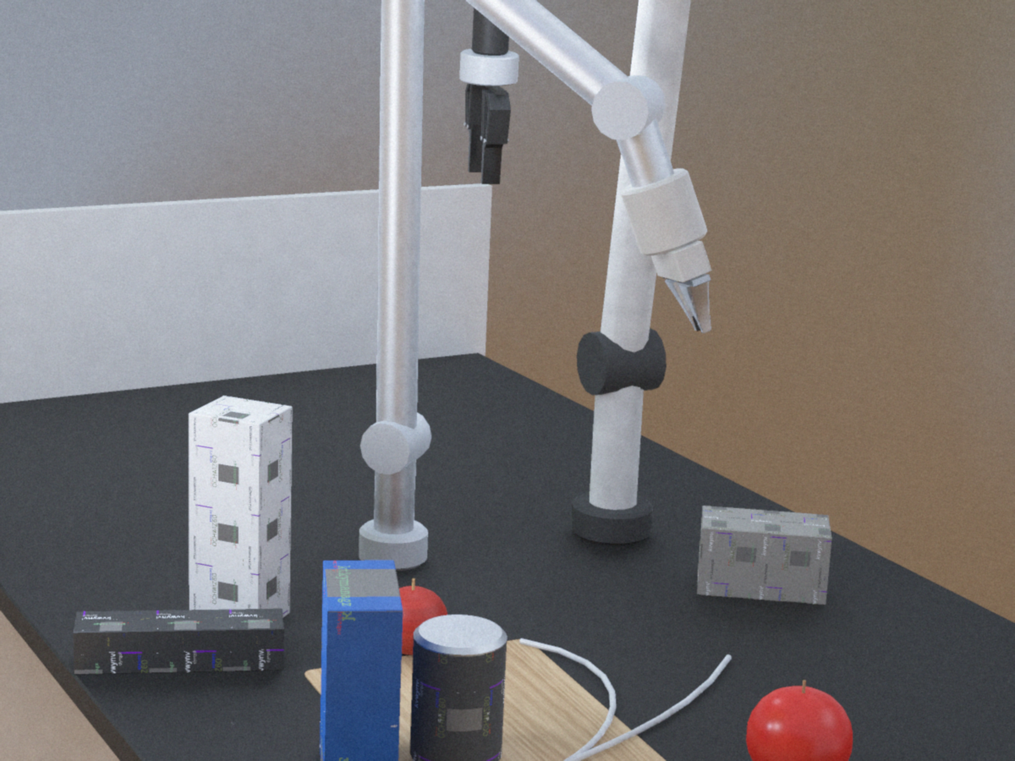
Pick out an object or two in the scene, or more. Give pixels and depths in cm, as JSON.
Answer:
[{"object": "box", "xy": [764, 555], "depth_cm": 191.8}]

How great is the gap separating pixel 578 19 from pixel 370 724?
310.3 cm

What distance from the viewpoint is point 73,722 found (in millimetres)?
2627

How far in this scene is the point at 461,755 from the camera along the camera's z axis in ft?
5.024

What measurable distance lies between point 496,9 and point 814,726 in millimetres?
710

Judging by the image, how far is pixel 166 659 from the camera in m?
1.704

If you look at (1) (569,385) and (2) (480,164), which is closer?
(2) (480,164)

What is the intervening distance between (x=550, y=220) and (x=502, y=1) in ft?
9.003

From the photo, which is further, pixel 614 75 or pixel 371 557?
pixel 371 557

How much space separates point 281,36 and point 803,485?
1.751m

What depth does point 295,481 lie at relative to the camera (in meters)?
2.218

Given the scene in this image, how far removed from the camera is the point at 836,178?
4.072 m

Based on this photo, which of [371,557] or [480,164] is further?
[480,164]

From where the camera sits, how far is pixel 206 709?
164.0 centimetres

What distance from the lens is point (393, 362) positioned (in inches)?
75.48

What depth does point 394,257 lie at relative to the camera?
1.889 metres

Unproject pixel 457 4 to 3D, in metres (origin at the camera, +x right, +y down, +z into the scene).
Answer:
(-0.117, -0.877, 4.559)

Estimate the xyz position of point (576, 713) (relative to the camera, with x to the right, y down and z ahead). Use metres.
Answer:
(0.059, 0.283, 1.661)
